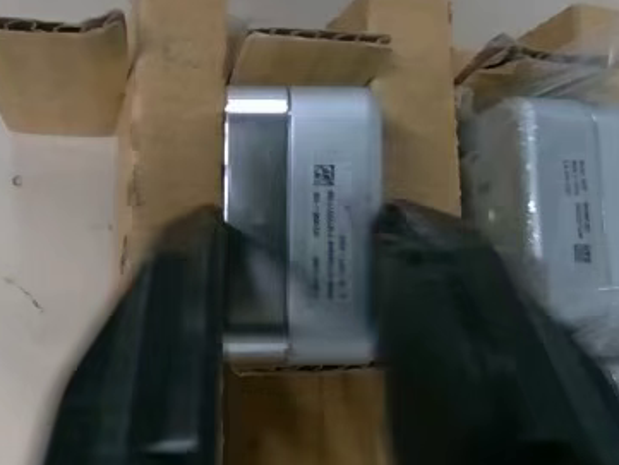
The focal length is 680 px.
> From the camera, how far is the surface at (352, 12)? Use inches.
5.0
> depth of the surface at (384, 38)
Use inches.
4.7
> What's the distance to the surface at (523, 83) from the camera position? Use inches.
5.2
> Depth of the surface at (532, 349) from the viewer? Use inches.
2.7
